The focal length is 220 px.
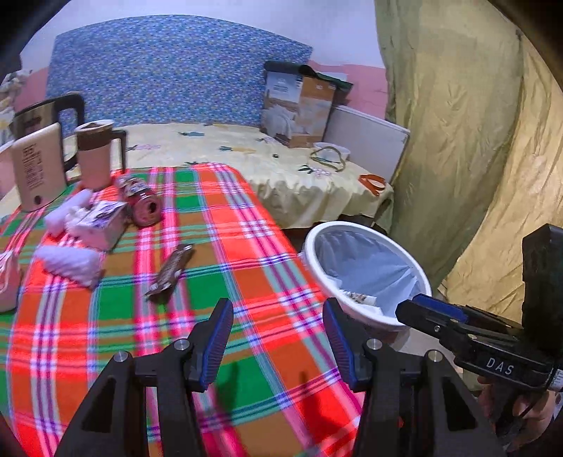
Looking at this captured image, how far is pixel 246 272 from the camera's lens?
0.839 ft

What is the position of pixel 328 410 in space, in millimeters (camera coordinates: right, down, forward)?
(42, 141, 145)

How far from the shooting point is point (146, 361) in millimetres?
66

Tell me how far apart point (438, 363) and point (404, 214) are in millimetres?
1144

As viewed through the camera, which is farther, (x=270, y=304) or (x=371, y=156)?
(x=371, y=156)

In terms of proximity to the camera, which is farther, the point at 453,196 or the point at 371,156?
the point at 371,156

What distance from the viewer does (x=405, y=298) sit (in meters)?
0.35

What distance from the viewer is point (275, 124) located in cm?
130.3

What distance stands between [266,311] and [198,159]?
717 millimetres

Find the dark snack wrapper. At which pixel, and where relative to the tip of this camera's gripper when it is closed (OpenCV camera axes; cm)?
(171, 269), offset (-11.8, -1.0, 8.6)

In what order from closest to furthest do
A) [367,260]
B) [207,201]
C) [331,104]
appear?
[207,201] < [367,260] < [331,104]

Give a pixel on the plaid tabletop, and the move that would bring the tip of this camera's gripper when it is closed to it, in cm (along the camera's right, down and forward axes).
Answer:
(267,352), offset (-1.0, 6.1, 5.2)

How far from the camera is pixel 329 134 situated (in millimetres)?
1378

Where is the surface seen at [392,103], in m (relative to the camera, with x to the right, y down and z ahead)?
(0.665, -0.842, 0.935)

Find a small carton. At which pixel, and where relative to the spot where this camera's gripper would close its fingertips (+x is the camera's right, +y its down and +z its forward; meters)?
(102, 223), offset (-0.213, -0.063, 0.066)

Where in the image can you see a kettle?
[39, 165]

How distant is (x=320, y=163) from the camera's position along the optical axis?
109.0cm

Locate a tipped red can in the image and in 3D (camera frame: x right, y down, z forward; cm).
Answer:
[143,204], at (-18.8, -5.9, 25.4)

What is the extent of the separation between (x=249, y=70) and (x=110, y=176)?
1.35m

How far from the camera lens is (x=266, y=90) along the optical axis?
4.079 ft

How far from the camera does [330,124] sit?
1.34 metres

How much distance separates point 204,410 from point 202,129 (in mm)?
1426

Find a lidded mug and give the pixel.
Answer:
[95,153]
